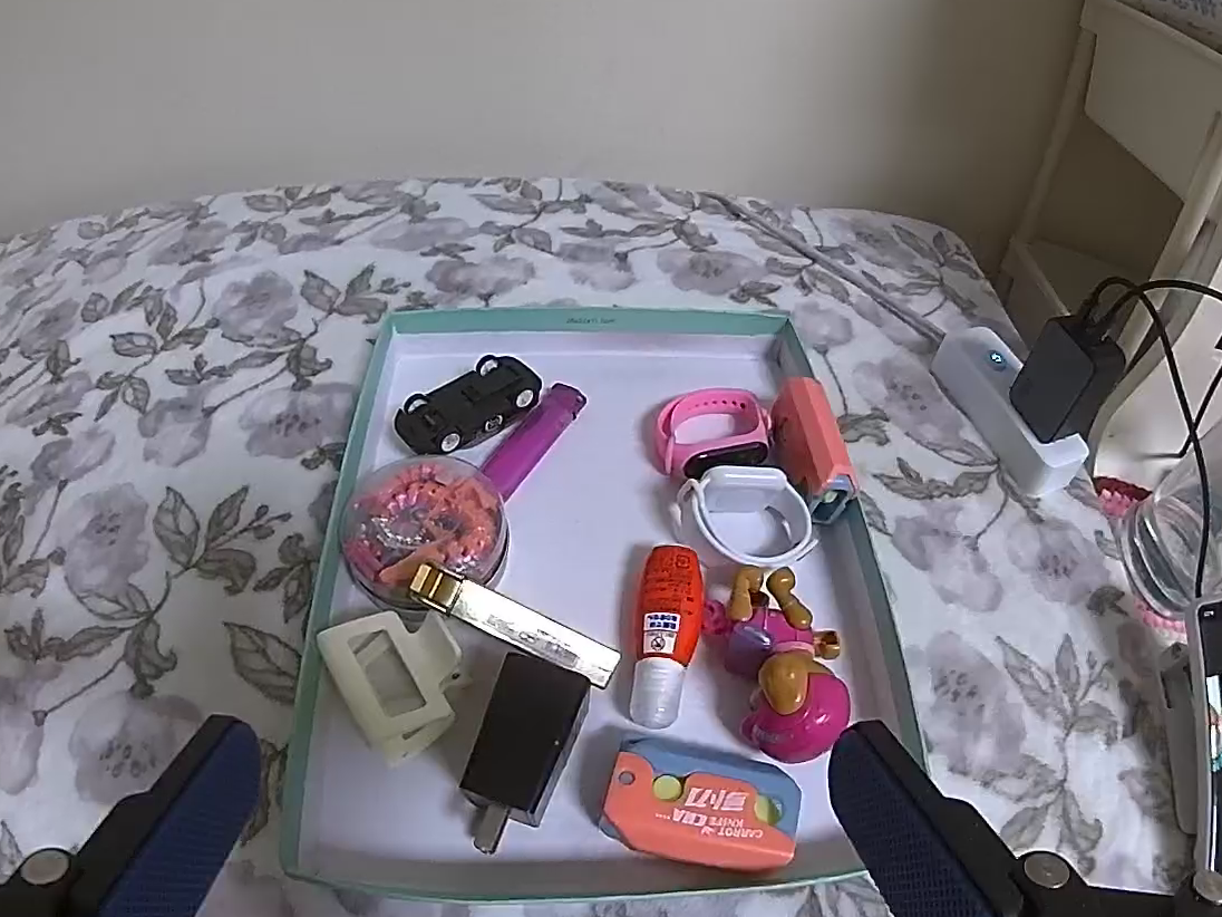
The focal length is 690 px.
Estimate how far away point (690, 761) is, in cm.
23.1
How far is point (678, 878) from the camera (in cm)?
22.2
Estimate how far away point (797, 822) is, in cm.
21.4
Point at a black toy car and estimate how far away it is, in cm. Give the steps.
Position in the image: (466, 401)
Edge pixels: (402, 442), (535, 372)
Span in the image = √((535 − 402)² + (442 − 372)²) = 150 px
Real span ≈ 7.5 cm
Depth = focal length × real span / span in the image = 690 × 7.5 / 150 = 34.5 cm
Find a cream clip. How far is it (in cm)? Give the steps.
Position in the image: (394, 678)
Edge pixels: (343, 702), (461, 658)
Span in the image = √((461 − 343)² + (702 − 658)²) = 126 px
Real span ≈ 4.7 cm
Depth = focal length × real span / span in the image = 690 × 4.7 / 126 = 25.7 cm
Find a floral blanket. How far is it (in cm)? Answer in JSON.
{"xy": [5, 515], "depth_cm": 32.9}
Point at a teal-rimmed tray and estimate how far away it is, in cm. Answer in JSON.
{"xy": [527, 395], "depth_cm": 33.6}
